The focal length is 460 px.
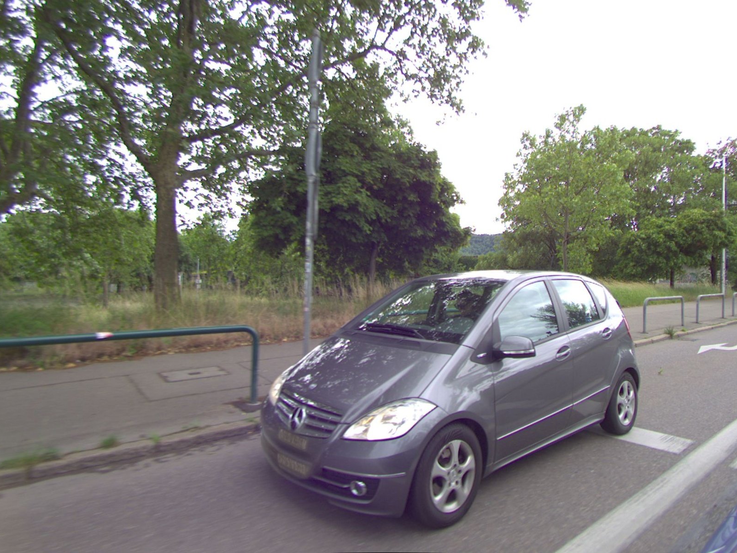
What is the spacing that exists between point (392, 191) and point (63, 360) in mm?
6966

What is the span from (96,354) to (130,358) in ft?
1.68

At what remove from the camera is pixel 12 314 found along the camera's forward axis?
7.45 meters

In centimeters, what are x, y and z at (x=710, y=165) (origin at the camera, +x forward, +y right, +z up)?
(3260, 2533, 791)

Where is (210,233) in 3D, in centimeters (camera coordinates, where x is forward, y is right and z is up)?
(1477, -501, 130)

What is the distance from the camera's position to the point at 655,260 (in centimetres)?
2597

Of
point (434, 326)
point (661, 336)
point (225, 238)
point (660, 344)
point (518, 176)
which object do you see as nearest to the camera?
point (434, 326)

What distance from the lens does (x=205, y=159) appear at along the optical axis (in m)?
9.27

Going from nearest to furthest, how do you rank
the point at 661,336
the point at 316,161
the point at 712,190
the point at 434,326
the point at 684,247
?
the point at 434,326, the point at 316,161, the point at 661,336, the point at 684,247, the point at 712,190

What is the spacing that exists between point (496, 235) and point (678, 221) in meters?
13.3

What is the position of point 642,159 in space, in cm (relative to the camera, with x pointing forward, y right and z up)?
(3279, 2025, 834)

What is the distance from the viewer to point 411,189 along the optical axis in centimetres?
1061

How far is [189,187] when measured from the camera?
50.2 feet

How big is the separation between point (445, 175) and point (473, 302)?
7.11 m

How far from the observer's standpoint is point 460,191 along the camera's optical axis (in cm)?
1176

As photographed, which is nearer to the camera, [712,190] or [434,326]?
[434,326]

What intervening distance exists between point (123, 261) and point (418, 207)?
1014 cm

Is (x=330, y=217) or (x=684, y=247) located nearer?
(x=330, y=217)

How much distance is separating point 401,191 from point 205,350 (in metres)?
5.34

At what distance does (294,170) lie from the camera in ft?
30.0

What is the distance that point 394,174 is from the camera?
33.1 ft

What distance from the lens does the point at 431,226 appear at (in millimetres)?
12344

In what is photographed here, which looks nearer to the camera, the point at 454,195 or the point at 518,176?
the point at 454,195
